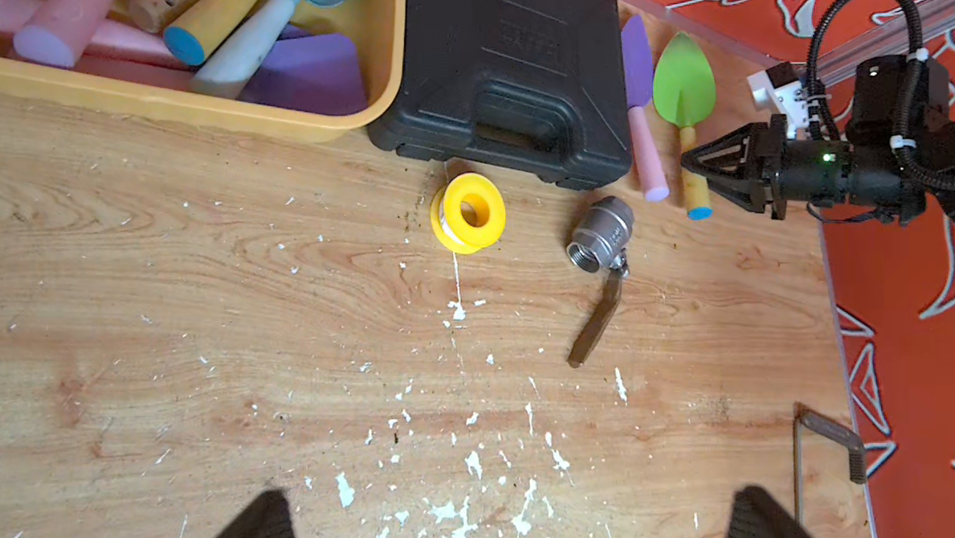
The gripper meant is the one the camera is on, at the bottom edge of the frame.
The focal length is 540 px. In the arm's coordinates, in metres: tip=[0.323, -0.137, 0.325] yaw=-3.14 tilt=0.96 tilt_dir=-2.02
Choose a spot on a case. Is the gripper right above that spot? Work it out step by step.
Case: pixel (504, 18)
Spot straight below the gripper: (249, 453)
Error right in the picture ~ 0.135 m
Error up in the picture ~ 0.313 m
Picture right, in the arm's axes = (cos(yaw), sin(yaw)) = (cos(-3.14), sin(-3.14)) = (-1.000, -0.002)
Picture up, in the arm's axes = (-sin(yaw), cos(yaw)) = (0.002, -1.000)
Move = error right * picture right + error up * picture up = 0.135 * (-1.000, -0.002) + 0.313 * (0.002, -1.000) = (-0.134, -0.313) m
New position = tip + move = (0.323, -0.137) + (-0.134, -0.313) = (0.189, -0.450) m
Length of the move = sqrt((-0.134)**2 + (-0.313)**2) = 0.340 m
Lined up (within 0.02 m)? 0.340 >= 0.02, so no
